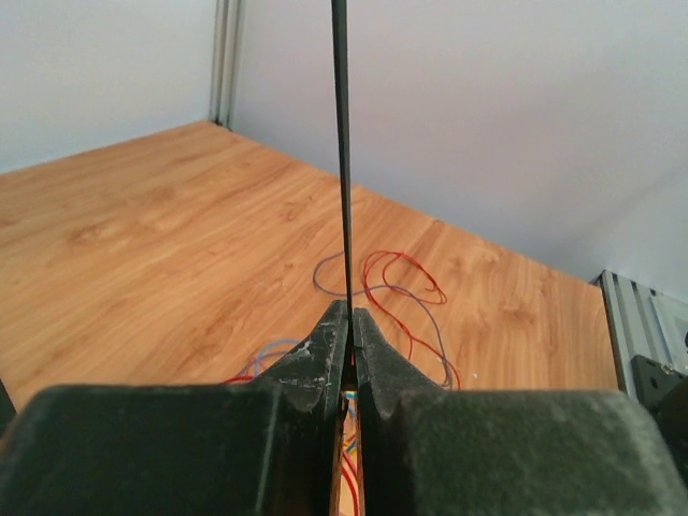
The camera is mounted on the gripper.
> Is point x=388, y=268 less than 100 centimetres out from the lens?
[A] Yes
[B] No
[A] Yes
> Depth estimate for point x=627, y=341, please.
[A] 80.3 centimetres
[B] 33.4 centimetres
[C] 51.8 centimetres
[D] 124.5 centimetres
[C] 51.8 centimetres
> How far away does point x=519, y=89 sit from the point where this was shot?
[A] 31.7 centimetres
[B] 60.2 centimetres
[B] 60.2 centimetres
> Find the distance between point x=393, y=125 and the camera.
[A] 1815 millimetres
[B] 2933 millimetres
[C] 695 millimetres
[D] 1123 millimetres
[C] 695 millimetres
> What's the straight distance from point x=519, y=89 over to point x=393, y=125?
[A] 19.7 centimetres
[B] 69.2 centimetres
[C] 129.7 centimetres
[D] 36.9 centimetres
[A] 19.7 centimetres
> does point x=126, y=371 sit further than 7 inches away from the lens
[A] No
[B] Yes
[B] Yes
